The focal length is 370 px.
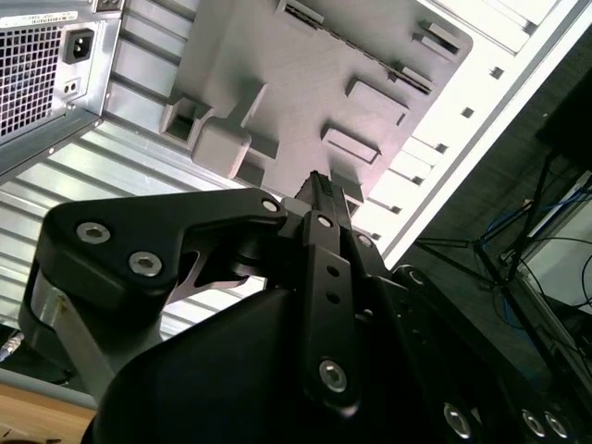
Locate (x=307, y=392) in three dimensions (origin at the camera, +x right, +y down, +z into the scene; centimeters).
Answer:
(0.2, 2.9, 6.1)

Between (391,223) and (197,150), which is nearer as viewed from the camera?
(197,150)

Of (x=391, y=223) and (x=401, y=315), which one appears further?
(x=391, y=223)

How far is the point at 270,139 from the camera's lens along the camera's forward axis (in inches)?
13.88

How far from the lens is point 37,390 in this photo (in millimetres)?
805

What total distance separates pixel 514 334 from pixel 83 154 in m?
1.822

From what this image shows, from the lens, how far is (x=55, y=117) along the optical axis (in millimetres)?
297

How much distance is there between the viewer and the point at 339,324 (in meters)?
0.079

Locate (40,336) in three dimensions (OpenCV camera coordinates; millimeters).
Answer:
(-59, 27, 84)

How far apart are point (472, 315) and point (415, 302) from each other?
1.676 metres

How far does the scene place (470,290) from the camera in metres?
1.486

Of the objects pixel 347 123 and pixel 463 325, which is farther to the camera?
pixel 347 123

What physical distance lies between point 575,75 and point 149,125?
47.64 inches

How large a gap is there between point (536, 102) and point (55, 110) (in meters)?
1.245

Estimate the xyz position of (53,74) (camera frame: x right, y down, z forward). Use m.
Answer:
(-0.181, -0.108, 0.272)

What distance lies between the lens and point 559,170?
1.179 meters

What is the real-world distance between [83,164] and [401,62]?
0.332 m

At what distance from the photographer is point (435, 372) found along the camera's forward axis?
77 millimetres

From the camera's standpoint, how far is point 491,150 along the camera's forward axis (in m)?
1.172

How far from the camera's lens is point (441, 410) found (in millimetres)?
68

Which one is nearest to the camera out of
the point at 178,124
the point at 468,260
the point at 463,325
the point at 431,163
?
the point at 463,325

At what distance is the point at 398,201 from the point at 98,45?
1.041 ft

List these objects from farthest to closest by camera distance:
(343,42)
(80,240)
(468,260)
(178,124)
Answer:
(468,260)
(178,124)
(343,42)
(80,240)
